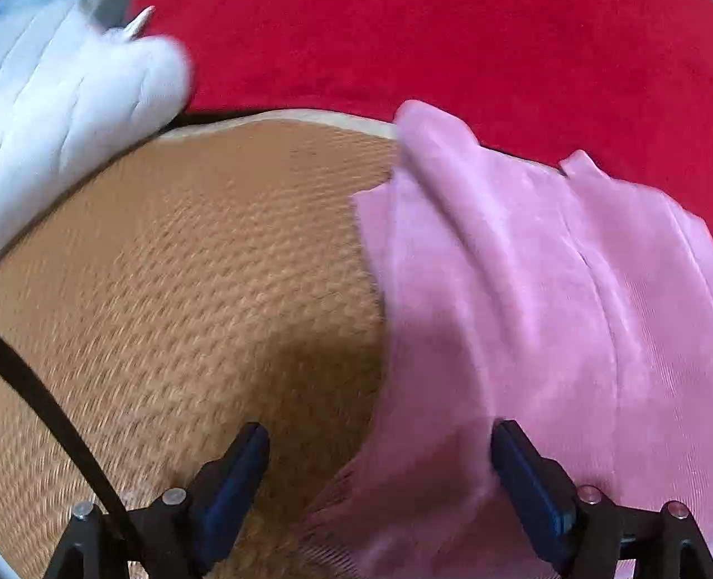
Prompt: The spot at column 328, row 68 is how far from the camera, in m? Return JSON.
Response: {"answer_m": 0.315}

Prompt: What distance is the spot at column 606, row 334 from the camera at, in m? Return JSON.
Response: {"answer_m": 0.132}

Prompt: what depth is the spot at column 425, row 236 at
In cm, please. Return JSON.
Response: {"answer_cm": 16.6}

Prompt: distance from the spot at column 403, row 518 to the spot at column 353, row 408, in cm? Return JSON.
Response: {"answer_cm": 5.4}

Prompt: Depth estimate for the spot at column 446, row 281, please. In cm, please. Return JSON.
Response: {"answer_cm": 15.0}

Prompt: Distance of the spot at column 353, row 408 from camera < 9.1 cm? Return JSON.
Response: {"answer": false}

